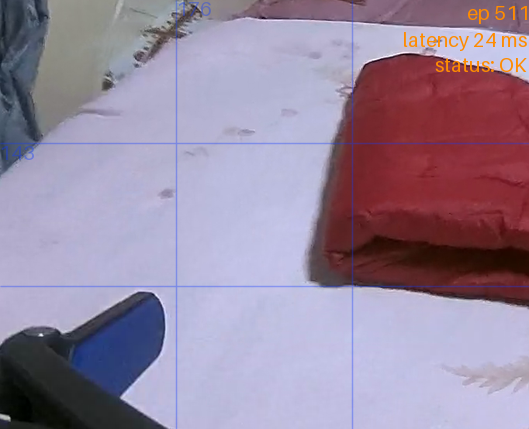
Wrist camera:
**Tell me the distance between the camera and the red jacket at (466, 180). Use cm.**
41.3

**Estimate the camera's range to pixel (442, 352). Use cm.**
37.4

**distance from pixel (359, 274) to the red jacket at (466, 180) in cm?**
10.7

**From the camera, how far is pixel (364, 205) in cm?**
41.0

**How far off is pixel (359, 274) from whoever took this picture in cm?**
42.7

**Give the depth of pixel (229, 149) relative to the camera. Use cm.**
62.2

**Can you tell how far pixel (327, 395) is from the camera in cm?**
35.7

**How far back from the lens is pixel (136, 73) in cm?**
82.4

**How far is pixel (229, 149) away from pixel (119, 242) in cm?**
17.5

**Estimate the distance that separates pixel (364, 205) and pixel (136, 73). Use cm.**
52.9

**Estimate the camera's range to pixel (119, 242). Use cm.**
50.9

